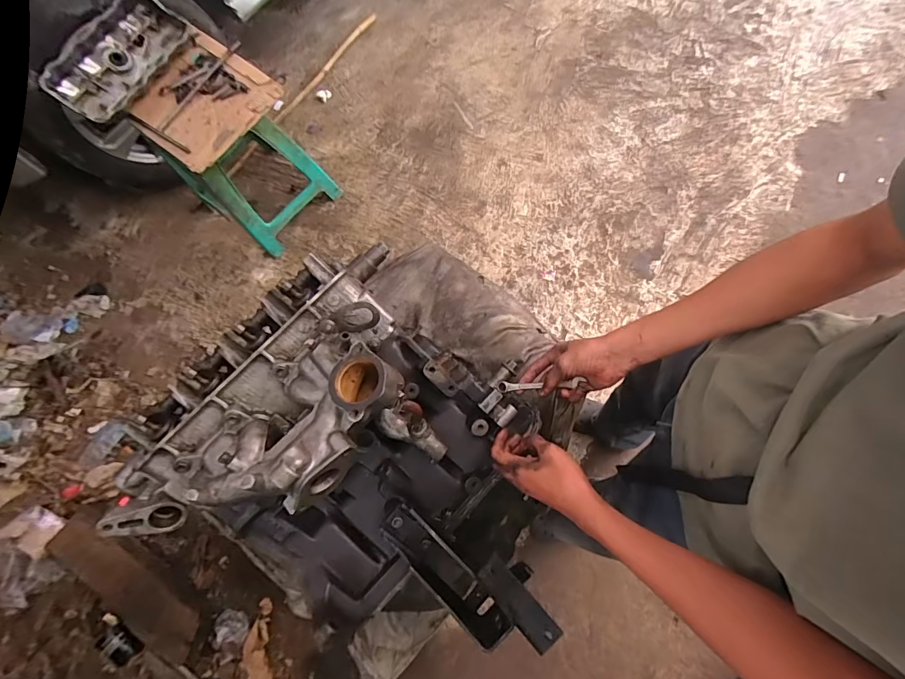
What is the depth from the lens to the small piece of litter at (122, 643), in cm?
105.5
